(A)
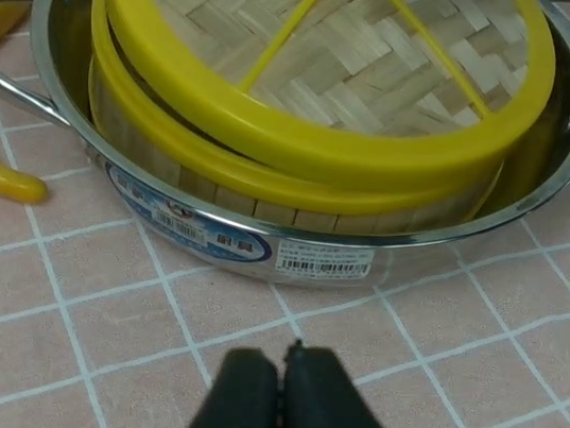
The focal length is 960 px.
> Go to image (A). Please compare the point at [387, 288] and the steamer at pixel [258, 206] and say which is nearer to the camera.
the steamer at pixel [258, 206]
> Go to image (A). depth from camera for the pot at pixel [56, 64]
41.5 cm
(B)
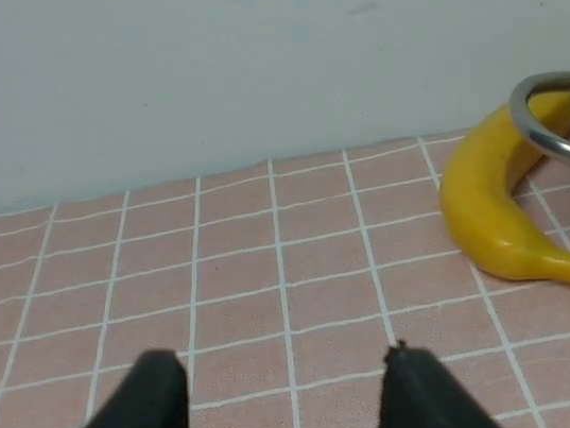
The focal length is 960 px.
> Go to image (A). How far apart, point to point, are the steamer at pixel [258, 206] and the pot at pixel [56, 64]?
11.1 cm
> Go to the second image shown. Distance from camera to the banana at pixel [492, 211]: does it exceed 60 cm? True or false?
false
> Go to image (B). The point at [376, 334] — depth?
43.5 cm
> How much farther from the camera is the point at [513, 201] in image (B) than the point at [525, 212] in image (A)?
6.6 cm
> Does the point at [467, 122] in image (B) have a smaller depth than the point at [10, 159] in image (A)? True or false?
false
